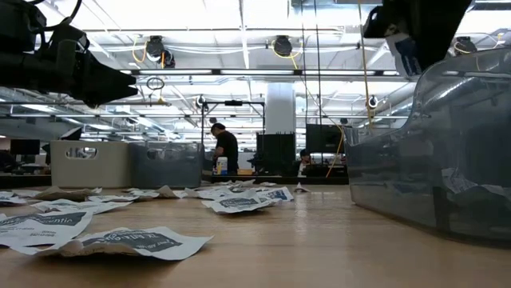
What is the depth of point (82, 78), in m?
0.381
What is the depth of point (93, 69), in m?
0.406
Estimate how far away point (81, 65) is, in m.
0.382
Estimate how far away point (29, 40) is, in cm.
41.0
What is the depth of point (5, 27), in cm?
38.6
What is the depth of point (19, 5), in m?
0.397
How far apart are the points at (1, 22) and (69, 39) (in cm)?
12.9
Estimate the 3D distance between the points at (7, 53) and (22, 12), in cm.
6.9
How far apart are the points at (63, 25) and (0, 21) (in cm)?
7.7
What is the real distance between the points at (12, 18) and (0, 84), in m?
0.100
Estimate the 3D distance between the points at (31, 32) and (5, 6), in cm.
4.1
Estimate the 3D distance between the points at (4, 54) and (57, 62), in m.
0.113
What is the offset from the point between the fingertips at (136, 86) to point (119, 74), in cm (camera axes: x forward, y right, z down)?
-4.7, -0.7, -0.8
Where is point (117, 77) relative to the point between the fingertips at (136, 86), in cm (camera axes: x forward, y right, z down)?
-4.8, -0.9, -0.3
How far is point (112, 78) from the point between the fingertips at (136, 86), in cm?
5.4
